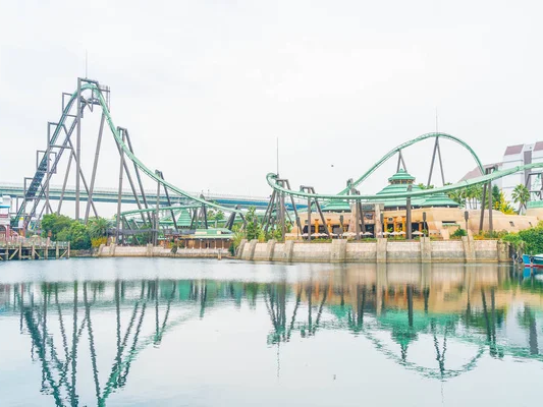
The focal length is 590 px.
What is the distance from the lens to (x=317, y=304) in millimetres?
35020

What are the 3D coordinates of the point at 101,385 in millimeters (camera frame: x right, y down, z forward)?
(-5272, 5637, 18398)

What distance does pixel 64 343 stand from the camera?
24193 mm

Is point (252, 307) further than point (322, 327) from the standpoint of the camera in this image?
Yes

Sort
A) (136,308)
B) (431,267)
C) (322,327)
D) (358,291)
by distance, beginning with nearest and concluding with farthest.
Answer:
(322,327), (136,308), (358,291), (431,267)

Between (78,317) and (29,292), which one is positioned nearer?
(78,317)

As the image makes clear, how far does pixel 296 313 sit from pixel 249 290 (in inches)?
501

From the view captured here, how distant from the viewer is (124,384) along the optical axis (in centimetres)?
1849

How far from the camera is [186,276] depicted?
6035 cm

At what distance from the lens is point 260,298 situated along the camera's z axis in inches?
1533

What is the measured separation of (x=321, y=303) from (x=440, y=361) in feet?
48.5

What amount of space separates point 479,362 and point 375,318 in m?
9.02

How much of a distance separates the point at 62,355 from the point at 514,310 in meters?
22.6

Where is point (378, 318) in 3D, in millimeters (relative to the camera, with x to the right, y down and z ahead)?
(5304, 5733, 29368)

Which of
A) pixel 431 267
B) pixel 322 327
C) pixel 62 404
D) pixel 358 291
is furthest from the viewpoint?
pixel 431 267

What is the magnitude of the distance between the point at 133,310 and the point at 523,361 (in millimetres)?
20836

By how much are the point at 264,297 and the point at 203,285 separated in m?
11.2

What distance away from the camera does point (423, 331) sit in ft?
85.8

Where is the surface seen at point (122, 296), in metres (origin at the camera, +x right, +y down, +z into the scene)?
(-10.15, 6.36, 40.51)

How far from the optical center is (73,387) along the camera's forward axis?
18.2m

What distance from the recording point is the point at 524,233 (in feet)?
230

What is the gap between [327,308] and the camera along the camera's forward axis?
33.1m

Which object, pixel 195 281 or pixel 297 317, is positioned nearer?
pixel 297 317
